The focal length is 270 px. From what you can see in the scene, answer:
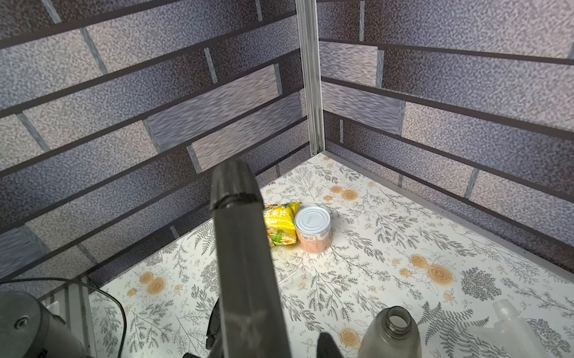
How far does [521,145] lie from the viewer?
48.6 cm

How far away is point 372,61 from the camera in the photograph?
639 millimetres

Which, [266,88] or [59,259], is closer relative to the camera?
[59,259]

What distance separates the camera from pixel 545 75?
0.429 metres

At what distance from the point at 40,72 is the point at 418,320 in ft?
2.403

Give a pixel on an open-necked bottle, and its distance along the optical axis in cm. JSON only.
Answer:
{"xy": [389, 357], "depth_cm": 30.8}

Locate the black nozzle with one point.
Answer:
(241, 269)

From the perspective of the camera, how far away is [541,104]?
44.6 cm

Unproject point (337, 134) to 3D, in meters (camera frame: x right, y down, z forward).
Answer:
(0.150, -0.122, 0.839)

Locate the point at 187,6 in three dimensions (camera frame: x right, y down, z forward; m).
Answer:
(-0.197, -0.316, 0.541)

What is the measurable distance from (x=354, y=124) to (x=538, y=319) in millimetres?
520

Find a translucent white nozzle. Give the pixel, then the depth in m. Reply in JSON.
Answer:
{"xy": [518, 328], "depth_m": 0.233}

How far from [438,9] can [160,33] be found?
0.507m

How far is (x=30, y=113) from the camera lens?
1.458 ft

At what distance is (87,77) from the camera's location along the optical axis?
47.7 cm

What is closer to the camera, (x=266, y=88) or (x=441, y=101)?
(x=441, y=101)

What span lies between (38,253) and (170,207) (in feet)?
0.899

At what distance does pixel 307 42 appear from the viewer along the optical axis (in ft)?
2.423

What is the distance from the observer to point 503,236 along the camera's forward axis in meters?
0.568

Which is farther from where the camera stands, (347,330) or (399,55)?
(399,55)
